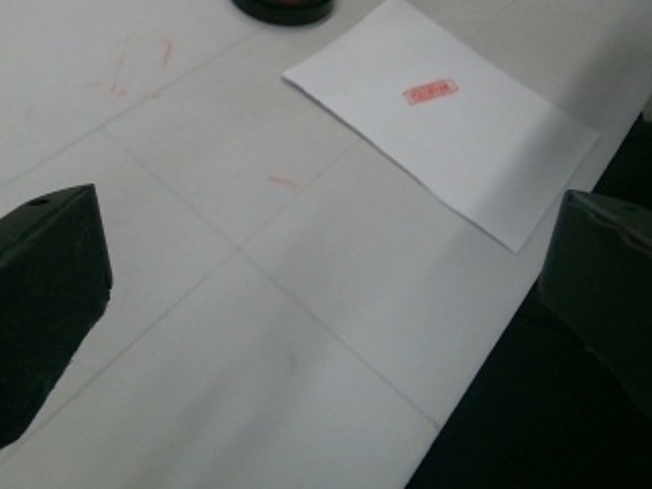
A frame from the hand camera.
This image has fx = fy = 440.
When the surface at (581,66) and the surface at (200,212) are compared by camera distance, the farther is the surface at (581,66).
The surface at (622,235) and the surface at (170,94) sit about 8.1 inches from each other.
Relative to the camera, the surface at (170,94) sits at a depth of 8.6 inches.
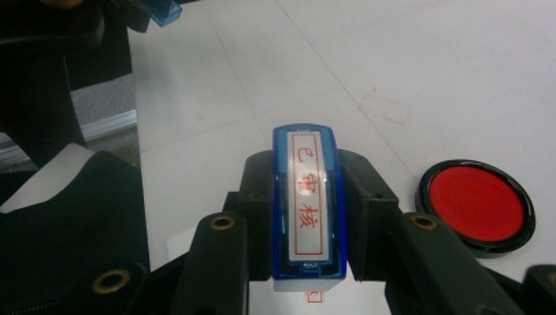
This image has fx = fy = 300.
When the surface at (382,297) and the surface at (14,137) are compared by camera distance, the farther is the surface at (14,137).
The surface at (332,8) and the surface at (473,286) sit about 15.3 inches from each other.
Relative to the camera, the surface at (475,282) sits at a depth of 2.1 inches.
